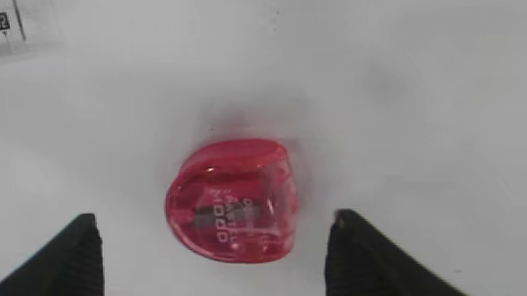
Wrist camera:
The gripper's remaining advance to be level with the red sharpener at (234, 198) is two centimetres.
